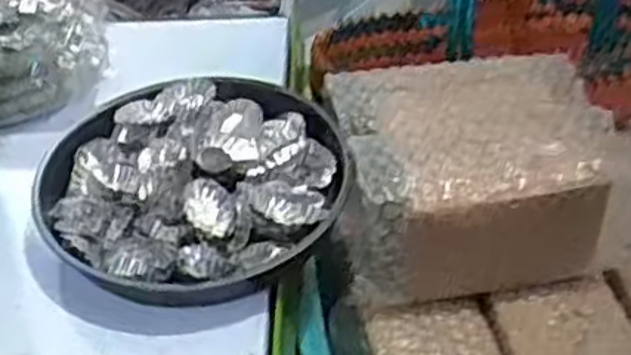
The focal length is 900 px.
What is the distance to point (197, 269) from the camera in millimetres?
545

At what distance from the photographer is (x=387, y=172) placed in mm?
571

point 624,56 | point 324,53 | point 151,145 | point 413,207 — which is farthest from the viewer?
point 324,53

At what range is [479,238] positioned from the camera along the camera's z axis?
0.580 metres

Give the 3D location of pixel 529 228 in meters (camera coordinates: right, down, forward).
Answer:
(0.137, 0.033, 0.582)

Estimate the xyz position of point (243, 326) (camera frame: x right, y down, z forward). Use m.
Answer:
(-0.046, 0.094, 0.561)

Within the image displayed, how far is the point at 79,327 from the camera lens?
55.9 centimetres

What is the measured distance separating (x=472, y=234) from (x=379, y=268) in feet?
0.206

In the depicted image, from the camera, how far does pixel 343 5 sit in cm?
138.6

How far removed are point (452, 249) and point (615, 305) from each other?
4.80 inches

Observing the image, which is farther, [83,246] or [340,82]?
[340,82]

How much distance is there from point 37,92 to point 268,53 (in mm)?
209

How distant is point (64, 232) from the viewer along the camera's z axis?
0.590m

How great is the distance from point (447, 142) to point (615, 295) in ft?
0.516

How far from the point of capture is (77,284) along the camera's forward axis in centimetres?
56.4

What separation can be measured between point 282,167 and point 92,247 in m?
0.139

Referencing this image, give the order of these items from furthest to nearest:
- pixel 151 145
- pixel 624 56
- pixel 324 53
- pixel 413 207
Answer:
pixel 324 53
pixel 624 56
pixel 151 145
pixel 413 207

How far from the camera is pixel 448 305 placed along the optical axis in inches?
23.94

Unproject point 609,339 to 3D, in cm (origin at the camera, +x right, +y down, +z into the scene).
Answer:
(19.0, 10.5, 58.3)

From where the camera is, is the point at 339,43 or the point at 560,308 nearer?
the point at 560,308

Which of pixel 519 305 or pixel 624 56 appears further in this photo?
pixel 624 56

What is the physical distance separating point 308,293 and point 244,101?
5.88 inches

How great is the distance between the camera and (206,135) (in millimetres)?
634
